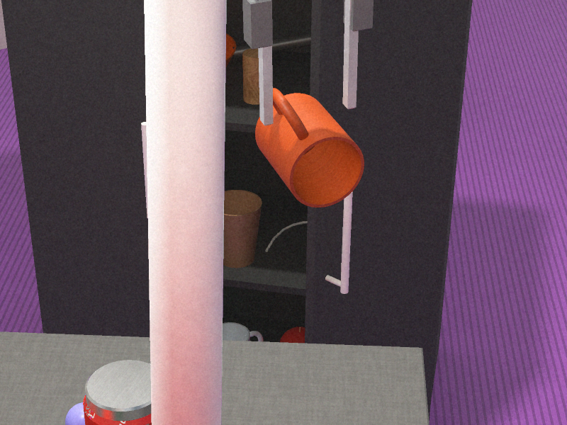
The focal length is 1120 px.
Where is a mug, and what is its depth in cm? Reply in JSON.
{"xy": [320, 163], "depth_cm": 103.8}
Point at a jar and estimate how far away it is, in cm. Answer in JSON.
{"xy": [119, 394], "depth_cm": 102.8}
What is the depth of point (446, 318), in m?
2.39
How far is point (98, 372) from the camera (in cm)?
105.5
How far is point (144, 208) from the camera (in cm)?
174.9
